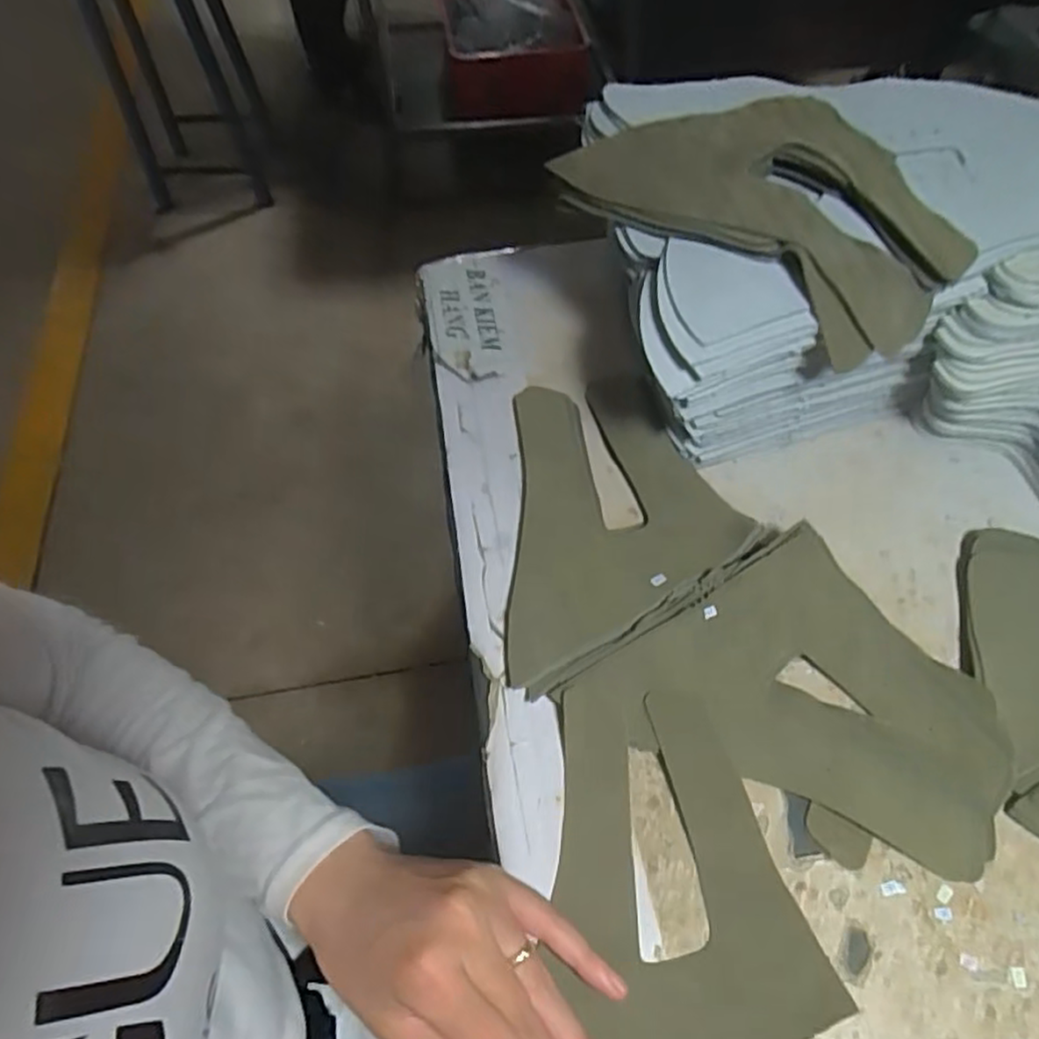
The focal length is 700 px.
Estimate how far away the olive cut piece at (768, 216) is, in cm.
33.8
